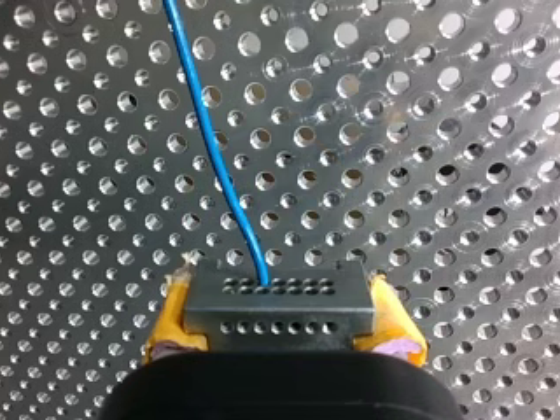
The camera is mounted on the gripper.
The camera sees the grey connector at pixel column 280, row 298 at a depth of 12.4 centimetres.
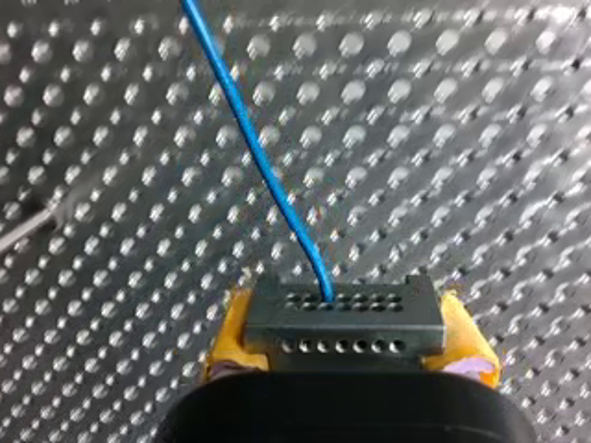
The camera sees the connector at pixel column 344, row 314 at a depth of 12.3 centimetres.
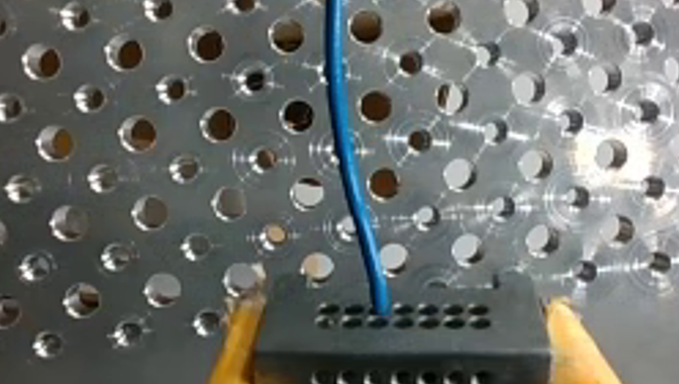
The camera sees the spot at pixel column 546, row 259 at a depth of 21.5 centimetres.
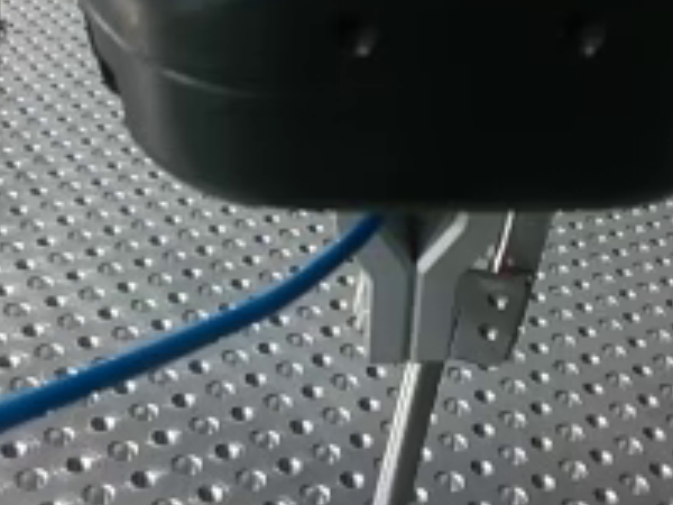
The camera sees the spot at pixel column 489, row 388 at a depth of 36.7 centimetres.
